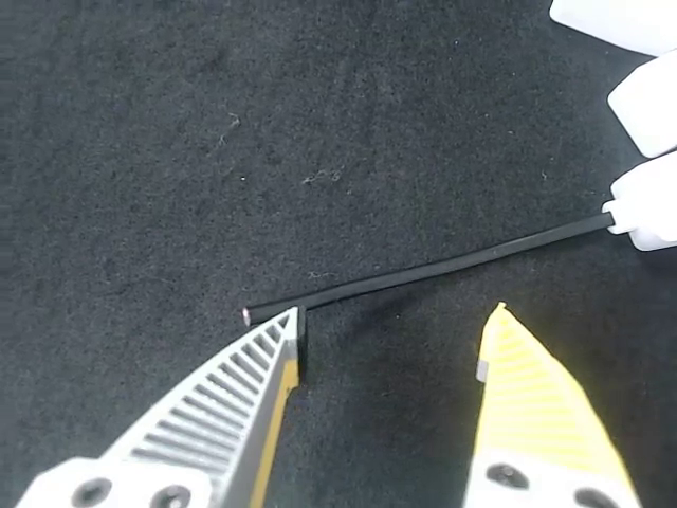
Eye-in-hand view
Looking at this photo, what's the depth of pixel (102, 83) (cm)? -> 18.5 centimeters
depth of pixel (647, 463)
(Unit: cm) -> 15.4 centimeters
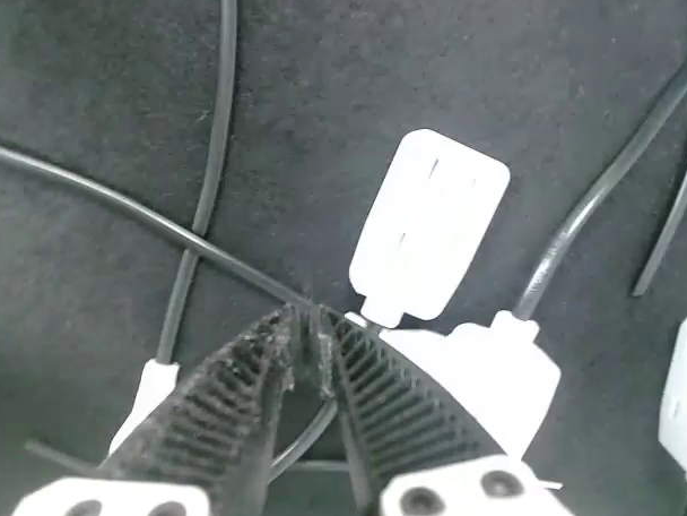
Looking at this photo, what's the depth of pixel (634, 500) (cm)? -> 18.4 centimeters
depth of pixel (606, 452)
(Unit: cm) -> 18.0 centimeters
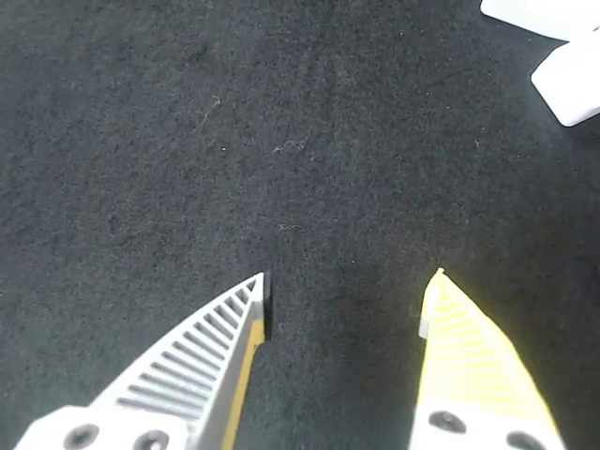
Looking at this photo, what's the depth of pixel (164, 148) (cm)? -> 19.0 centimeters
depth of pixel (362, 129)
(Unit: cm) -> 18.8 centimeters
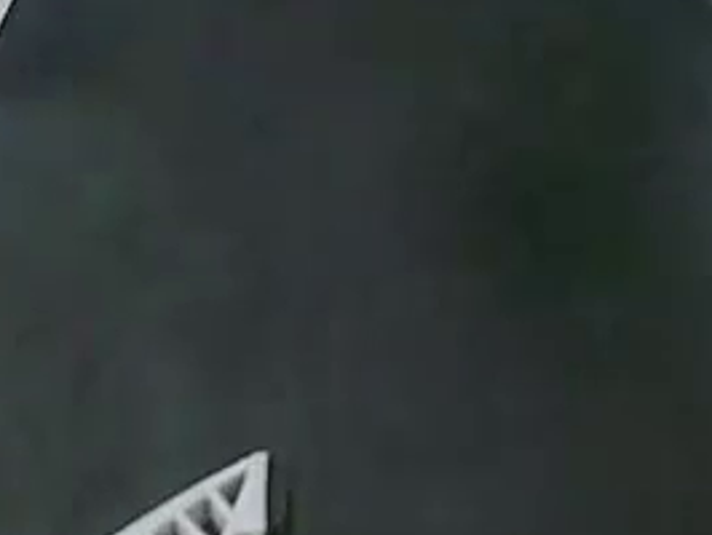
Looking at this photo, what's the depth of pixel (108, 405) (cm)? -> 21.1 centimeters
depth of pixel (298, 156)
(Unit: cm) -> 21.6 centimeters
